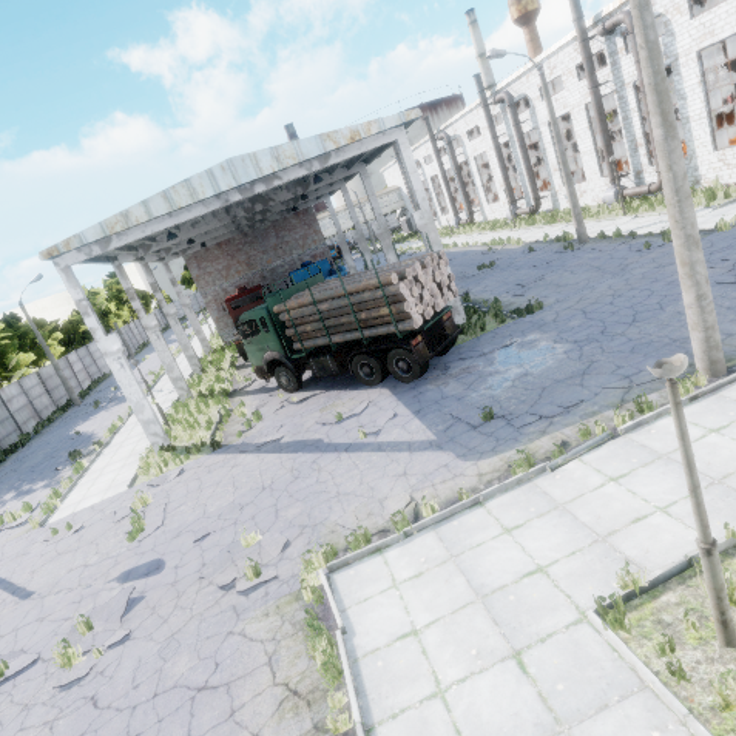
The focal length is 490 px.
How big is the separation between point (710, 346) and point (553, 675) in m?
7.41

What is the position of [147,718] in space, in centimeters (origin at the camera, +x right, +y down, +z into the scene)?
(-324, 512, 721)

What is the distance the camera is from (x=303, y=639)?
756 cm

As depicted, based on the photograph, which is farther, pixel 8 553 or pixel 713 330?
pixel 8 553

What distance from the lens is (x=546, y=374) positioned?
13.1 metres

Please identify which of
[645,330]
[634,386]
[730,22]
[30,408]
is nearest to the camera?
[634,386]

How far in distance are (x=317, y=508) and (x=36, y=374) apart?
3713 cm

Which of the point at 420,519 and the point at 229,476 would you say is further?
the point at 229,476

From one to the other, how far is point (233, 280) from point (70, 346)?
37.6 m

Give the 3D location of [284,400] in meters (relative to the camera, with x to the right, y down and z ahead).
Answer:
(-3.31, 1.26, 19.43)

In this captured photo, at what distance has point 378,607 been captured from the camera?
7.63 metres

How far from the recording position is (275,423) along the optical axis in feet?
57.0

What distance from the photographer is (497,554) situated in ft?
25.5

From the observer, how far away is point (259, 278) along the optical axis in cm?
3837

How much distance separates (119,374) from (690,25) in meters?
31.9

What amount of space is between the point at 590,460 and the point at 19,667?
11456mm

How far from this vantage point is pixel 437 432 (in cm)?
1228

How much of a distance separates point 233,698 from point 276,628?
1.16 meters

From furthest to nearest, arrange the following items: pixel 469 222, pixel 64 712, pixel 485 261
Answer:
pixel 469 222 > pixel 485 261 > pixel 64 712

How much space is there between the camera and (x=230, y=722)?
21.8ft

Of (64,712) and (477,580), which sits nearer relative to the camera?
(477,580)

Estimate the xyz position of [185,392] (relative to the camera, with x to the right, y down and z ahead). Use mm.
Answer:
(-9542, 1262, 25553)

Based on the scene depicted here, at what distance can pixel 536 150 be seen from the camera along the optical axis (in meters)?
71.6
